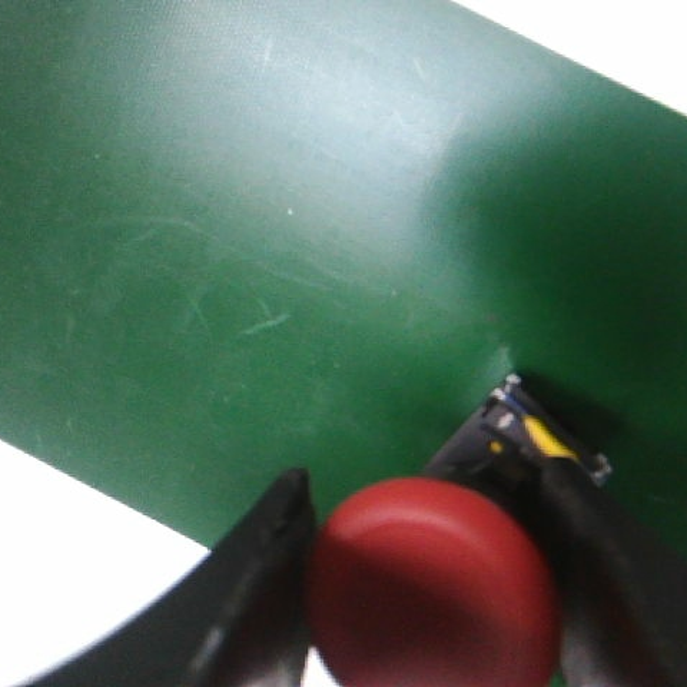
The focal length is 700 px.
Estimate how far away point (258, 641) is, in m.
0.08
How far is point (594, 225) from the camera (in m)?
0.16
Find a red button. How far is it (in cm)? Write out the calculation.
Position in the image: (432, 590)
Opposite edges: (308, 582), (553, 582)
Size in pixels = 553 - 308 = 245 px
Physical size ~ 3.3 cm
Depth = focal length * physical size / size in pixels = 700 * 3.3 / 245 = 9.4 cm
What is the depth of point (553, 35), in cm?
21.7
